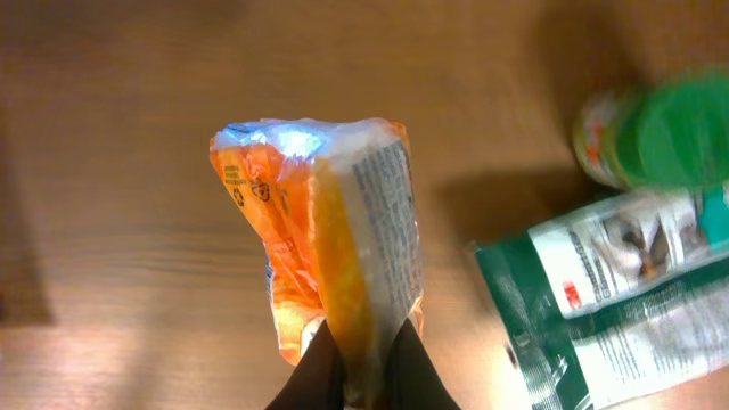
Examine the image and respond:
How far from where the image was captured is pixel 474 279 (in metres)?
0.32

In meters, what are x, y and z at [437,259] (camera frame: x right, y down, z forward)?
(0.065, 0.047, 0.315)

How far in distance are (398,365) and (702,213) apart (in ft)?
0.96

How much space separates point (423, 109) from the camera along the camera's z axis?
0.30 metres

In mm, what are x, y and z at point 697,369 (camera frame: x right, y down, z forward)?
(229, 113, 250)

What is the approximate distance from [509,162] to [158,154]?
0.995 feet

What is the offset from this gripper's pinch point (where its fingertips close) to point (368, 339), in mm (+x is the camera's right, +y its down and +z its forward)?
(2, -6, -17)

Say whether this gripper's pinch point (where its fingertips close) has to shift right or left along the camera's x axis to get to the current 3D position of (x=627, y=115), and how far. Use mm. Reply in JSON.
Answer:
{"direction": "right", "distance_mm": 164}

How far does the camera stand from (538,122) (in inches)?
11.39

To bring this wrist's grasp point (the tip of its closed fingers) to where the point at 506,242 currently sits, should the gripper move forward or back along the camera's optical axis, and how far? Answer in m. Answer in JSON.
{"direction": "forward", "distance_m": 0.176}

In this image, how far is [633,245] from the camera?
0.846 ft

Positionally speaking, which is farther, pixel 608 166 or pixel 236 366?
pixel 236 366

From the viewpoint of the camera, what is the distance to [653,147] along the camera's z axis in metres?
0.21

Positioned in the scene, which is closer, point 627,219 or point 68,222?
point 627,219

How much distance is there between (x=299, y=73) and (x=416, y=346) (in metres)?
0.27

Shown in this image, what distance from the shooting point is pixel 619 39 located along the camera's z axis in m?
0.27

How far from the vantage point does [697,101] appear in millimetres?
198

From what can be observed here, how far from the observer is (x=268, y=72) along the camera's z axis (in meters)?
0.31

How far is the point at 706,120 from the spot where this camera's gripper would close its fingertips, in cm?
22.9

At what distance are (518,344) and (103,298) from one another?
1.250 feet

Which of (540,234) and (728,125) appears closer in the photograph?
(728,125)

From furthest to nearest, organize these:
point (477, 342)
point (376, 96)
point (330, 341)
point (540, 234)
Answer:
point (477, 342) → point (376, 96) → point (540, 234) → point (330, 341)

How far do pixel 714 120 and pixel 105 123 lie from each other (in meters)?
0.45

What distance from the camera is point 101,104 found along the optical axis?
12.97 inches

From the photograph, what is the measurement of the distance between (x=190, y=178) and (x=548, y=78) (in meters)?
0.31

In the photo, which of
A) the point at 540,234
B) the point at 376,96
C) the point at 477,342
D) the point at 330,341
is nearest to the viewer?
the point at 330,341

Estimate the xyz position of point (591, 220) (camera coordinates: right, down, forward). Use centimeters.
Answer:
(16.7, 1.2, 26.5)
